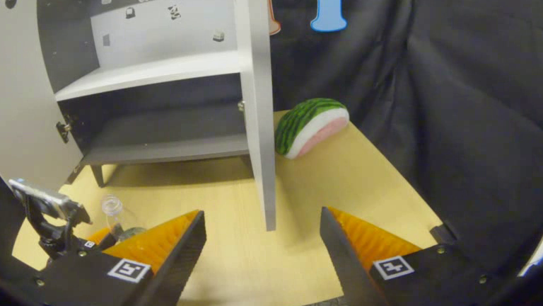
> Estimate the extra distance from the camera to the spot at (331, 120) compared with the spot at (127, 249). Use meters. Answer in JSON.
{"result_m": 0.506}
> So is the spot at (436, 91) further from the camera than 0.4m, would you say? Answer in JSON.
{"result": true}
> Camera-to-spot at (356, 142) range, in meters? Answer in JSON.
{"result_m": 0.678}
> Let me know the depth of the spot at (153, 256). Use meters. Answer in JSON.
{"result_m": 0.089}
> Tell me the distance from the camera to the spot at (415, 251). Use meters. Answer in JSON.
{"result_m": 0.086}
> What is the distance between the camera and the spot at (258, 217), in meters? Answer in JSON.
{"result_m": 0.488}
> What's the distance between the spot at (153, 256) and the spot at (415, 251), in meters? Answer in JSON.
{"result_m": 0.127}
